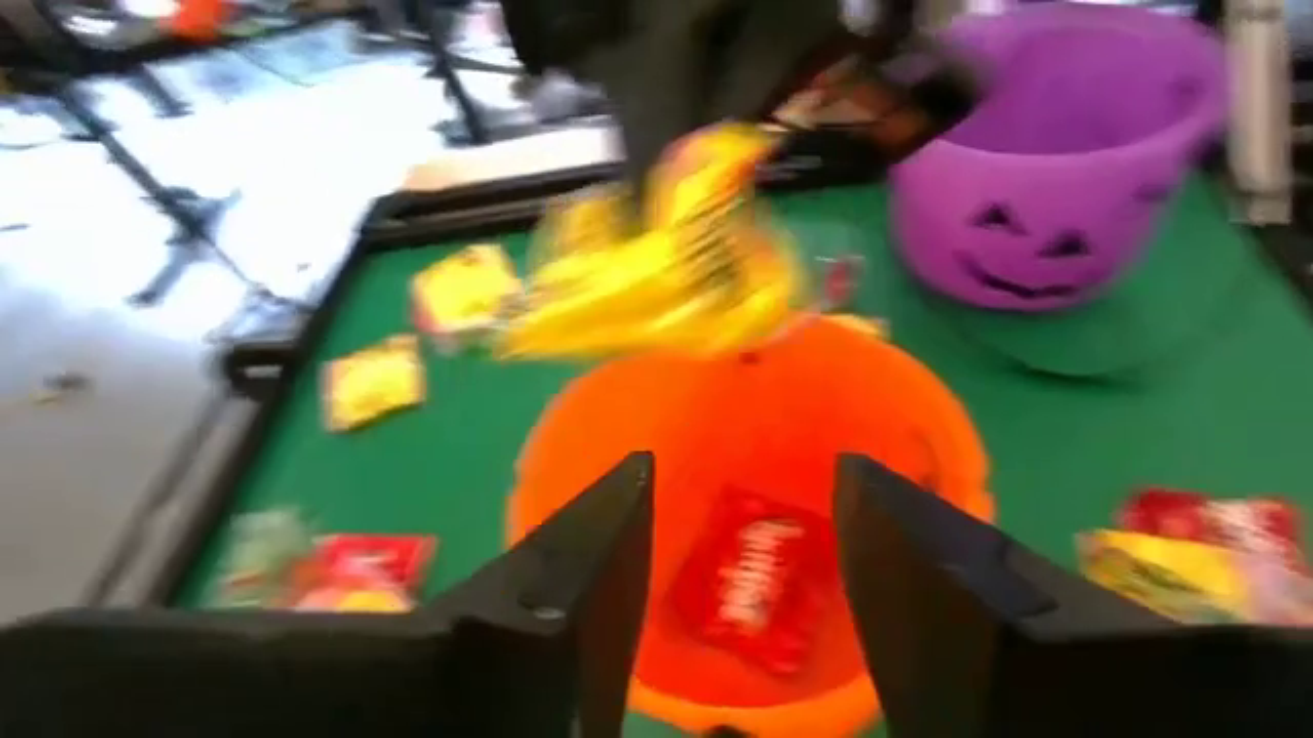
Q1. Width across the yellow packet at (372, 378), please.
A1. Close to 3.3 inches.

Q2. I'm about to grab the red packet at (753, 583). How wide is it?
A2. 2.9 inches wide.

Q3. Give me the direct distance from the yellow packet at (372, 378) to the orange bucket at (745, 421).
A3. 13.0 inches or so.

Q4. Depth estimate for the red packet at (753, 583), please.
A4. Somewhere near 13.7 inches.

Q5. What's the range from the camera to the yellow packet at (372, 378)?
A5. It's roughly 20.9 inches from the lens.

